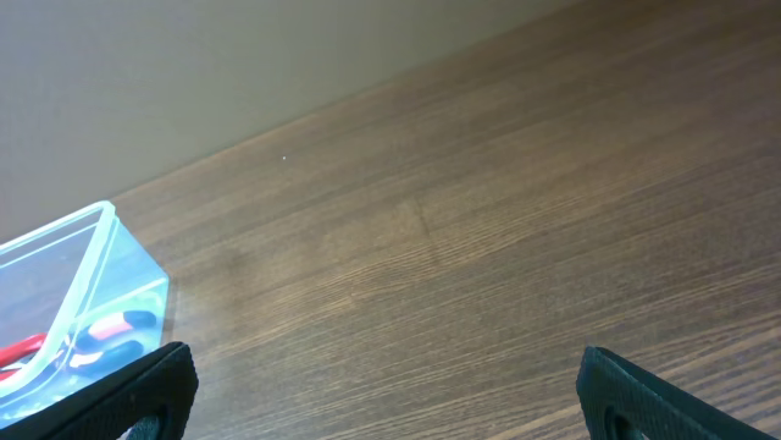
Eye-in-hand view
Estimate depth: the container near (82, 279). Looks like 0.268 m.
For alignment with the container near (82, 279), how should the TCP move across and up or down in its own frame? Shift 0.210 m to the left and 0.078 m down.
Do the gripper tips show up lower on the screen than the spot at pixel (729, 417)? No.
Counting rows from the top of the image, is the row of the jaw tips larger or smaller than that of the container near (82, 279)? The row number is larger for the jaw tips.
